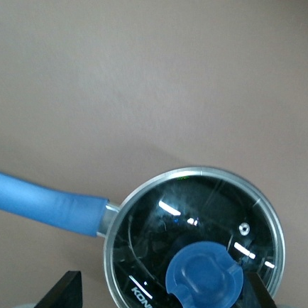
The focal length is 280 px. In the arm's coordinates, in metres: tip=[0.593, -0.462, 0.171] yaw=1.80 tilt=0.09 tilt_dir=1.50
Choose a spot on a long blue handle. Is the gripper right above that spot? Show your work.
Long blue handle: pixel (37, 202)
Where the gripper would land: (161, 225)
Error right in the picture ≈ -0.108 m
Error up in the picture ≈ 0.030 m
Picture right, in the arm's axes = (cos(yaw), sin(yaw)) = (cos(1.80), sin(1.80)) = (-0.227, 0.974)
Picture up, in the arm's axes = (-sin(yaw), cos(yaw)) = (-0.974, -0.227)
Move = error right × picture right + error up × picture up = -0.108 × (-0.227, 0.974) + 0.030 × (-0.974, -0.227) = (-0.005, -0.112) m
Target = tip + move = (0.593, -0.462) + (-0.005, -0.112) = (0.588, -0.574) m
Distance to move = √((-0.005)² + (-0.112)²) = 0.112 m
Lined up (within 0.02 m)? 0.112 ≥ 0.02, so no
